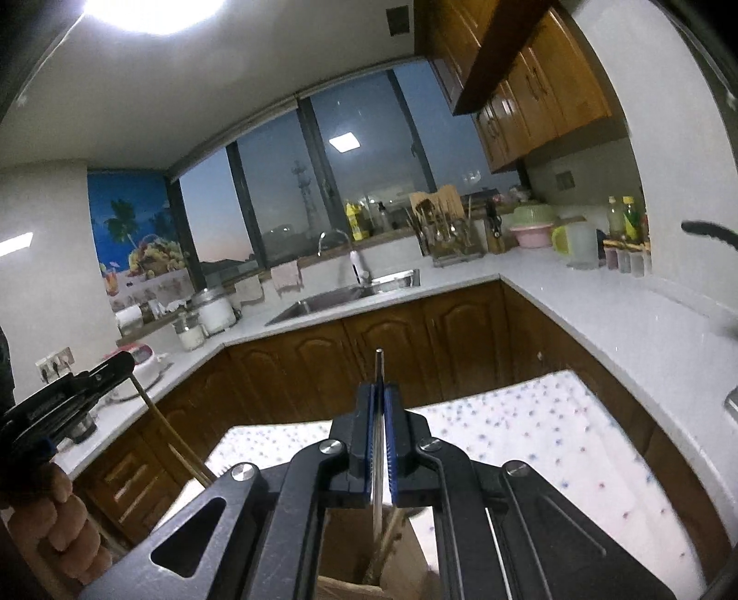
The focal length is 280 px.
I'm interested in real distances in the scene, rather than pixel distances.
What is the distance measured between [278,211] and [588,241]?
189.2cm

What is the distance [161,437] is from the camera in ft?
2.805

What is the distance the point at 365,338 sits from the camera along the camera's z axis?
1.279m

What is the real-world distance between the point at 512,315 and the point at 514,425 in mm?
759

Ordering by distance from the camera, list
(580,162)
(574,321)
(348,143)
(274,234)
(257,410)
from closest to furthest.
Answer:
(574,321), (580,162), (257,410), (348,143), (274,234)

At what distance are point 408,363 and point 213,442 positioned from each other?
3.437 ft

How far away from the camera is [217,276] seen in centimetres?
209.0

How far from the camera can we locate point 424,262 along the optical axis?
64.81 inches

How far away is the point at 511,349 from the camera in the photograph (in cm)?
119.2

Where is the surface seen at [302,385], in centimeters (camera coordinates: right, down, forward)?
(-37.8, 35.5, 141.6)

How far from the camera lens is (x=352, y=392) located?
1.385 m

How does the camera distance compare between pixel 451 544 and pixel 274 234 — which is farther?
pixel 274 234

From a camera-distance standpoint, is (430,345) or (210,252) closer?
(430,345)

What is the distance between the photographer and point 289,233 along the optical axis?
1.914 metres

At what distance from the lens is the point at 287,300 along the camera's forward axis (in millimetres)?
1868

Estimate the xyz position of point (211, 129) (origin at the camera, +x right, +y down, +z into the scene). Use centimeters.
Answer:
(-124.4, -142.3, 154.2)

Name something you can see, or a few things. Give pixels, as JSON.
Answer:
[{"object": "brown cardboard box", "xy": [369, 544]}, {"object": "thin metal chopstick", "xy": [378, 443]}]

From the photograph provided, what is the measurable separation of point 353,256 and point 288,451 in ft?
4.124
